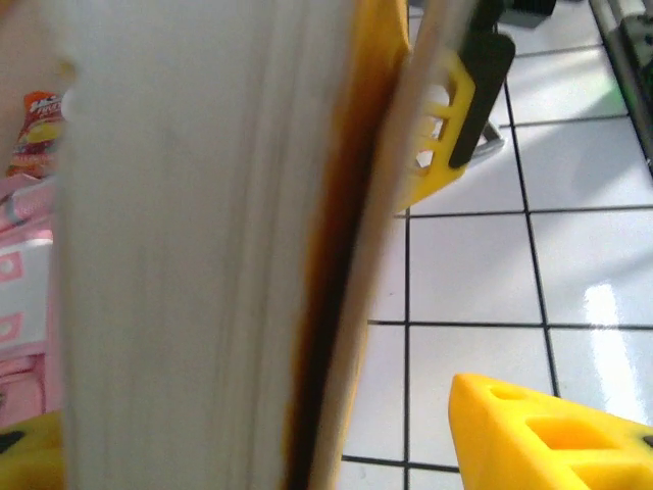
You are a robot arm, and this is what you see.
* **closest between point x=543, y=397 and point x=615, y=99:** point x=543, y=397
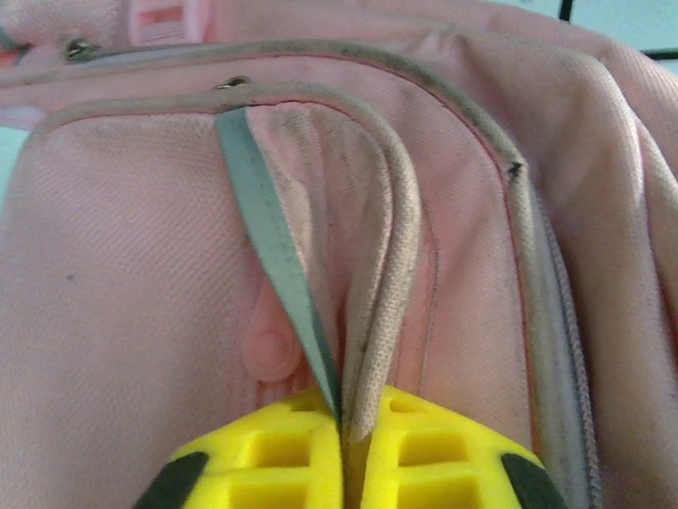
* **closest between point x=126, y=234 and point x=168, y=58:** point x=126, y=234
